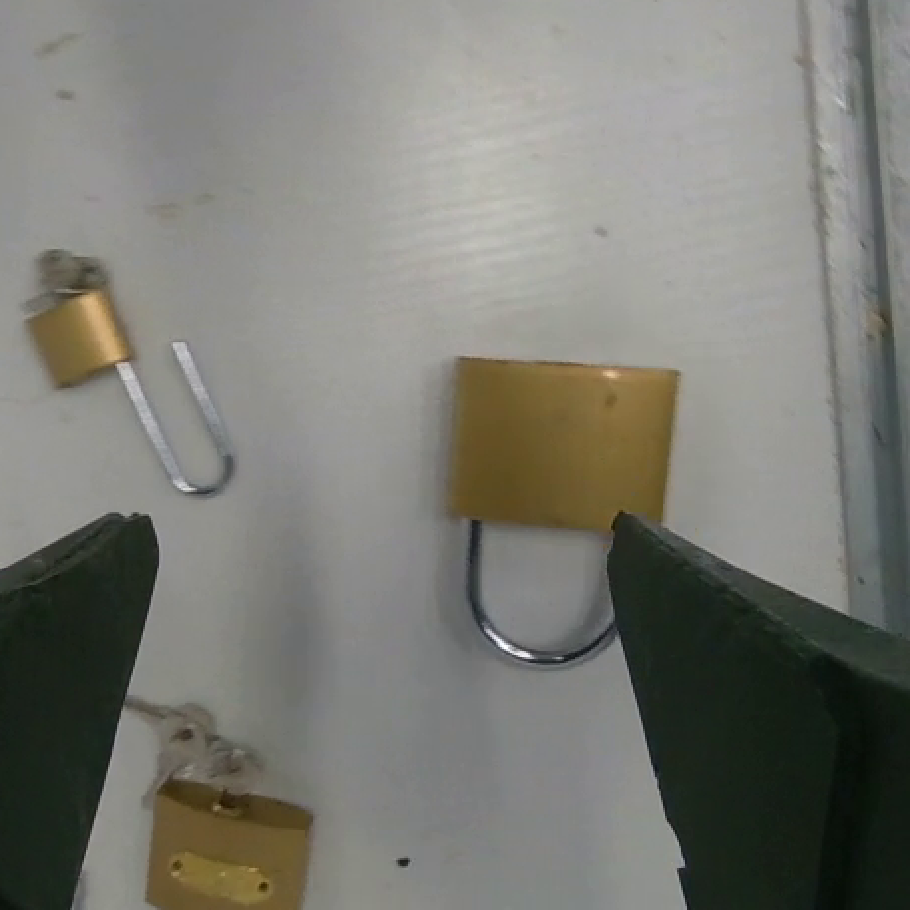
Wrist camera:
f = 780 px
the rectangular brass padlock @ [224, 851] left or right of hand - left
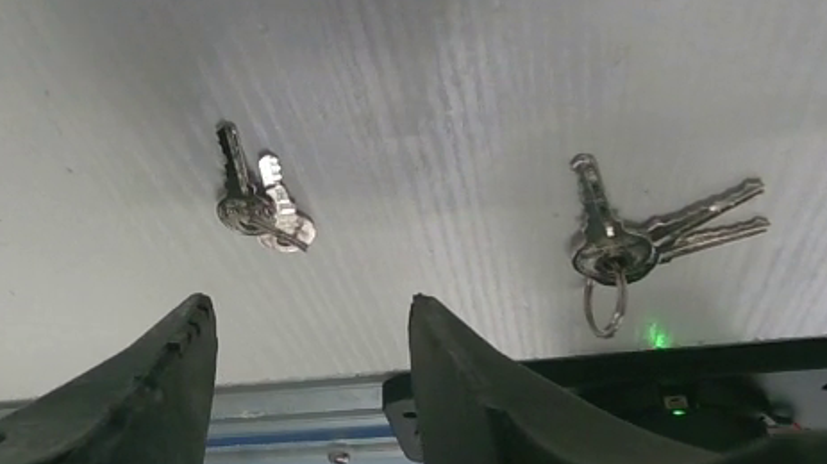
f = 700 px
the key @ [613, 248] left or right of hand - right
